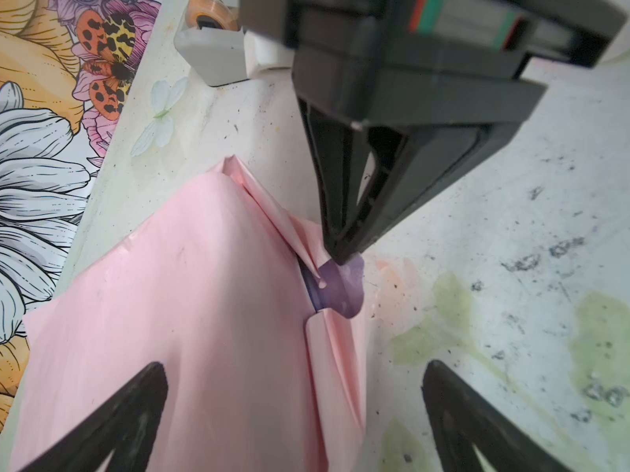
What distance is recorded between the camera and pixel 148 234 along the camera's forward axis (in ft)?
0.465

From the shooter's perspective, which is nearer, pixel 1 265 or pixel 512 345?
pixel 512 345

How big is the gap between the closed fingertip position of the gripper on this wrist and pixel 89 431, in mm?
58

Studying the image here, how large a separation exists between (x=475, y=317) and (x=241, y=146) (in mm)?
212

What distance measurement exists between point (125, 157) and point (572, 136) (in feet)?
1.420

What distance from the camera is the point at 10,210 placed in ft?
1.052

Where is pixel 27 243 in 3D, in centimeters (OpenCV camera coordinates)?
(-40.1, 1.0, 34.1)

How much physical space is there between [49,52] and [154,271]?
414mm

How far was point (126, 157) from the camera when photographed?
0.335 metres

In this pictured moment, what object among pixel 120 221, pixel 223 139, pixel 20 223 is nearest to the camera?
pixel 223 139

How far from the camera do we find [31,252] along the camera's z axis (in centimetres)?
34.6

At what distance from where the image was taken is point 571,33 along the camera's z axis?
7.2 centimetres

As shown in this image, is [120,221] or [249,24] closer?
[249,24]

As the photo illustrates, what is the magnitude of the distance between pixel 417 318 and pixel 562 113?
0.120 metres

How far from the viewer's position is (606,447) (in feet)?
0.368

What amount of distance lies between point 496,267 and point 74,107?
0.527 metres

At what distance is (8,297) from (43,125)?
0.226m

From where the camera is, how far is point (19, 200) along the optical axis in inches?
12.84

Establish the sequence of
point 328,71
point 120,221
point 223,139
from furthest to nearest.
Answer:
point 120,221 → point 223,139 → point 328,71

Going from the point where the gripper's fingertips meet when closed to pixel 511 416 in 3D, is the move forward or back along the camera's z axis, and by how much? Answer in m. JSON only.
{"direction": "forward", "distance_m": 0.029}

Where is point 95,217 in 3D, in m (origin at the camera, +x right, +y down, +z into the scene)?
(-0.297, -0.023, 0.336)

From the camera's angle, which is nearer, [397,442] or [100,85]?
[397,442]

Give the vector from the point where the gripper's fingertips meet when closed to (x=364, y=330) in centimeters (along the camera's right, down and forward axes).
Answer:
(3.5, 0.3, 6.2)

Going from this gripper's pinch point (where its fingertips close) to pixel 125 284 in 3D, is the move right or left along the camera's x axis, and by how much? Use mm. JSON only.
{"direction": "left", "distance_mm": 97}

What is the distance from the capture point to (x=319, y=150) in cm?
10.8

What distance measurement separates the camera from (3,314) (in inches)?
13.18

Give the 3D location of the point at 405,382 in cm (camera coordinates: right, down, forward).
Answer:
(4.6, 7.1, 14.4)
